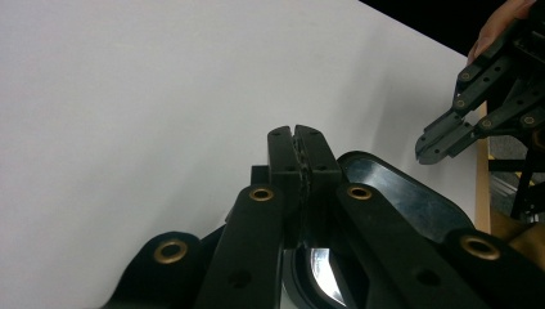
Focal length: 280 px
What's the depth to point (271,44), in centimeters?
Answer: around 29.8 centimeters
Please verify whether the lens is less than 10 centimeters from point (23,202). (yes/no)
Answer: no
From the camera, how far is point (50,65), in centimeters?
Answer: around 21.4 centimeters
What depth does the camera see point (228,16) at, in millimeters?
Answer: around 304 millimeters
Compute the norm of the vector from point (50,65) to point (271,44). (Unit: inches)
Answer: around 7.7 inches
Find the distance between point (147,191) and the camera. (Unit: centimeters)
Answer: around 18.4 centimeters
